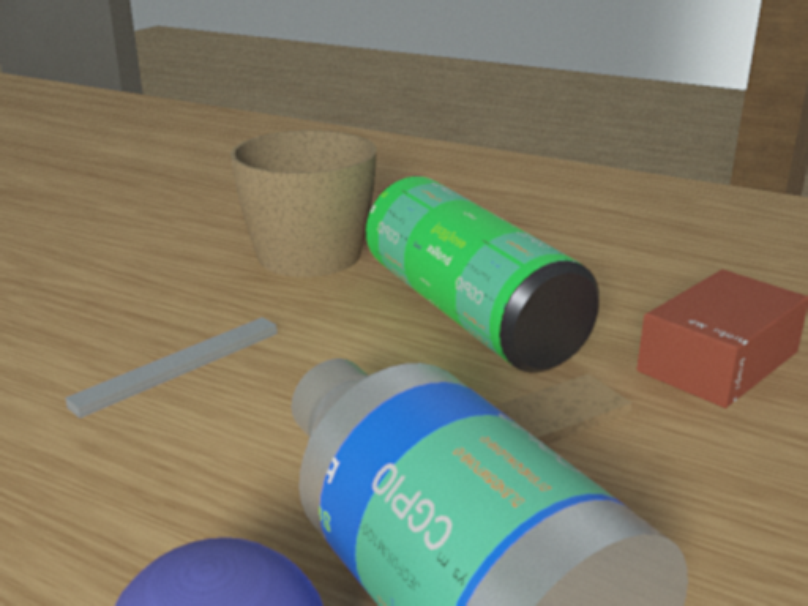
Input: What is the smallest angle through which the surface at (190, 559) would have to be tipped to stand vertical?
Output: 76 deg.
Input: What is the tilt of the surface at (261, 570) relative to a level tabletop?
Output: 25 deg.
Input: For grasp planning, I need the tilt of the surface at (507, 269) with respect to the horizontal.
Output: 35 deg.
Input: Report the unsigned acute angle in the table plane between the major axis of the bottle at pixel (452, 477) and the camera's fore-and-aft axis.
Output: 32 deg.
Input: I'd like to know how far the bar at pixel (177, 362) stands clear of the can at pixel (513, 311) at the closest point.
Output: 68 millimeters.
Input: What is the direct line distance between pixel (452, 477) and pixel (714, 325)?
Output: 189 millimeters.
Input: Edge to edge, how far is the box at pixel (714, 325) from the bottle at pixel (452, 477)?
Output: 119 millimeters.
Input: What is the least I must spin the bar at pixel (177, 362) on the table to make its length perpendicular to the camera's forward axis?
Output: 45 deg.
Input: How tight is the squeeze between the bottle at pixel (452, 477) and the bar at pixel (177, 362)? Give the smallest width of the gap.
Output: 99 millimeters.
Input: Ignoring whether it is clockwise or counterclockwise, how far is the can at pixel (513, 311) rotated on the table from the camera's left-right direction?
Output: 61 deg.
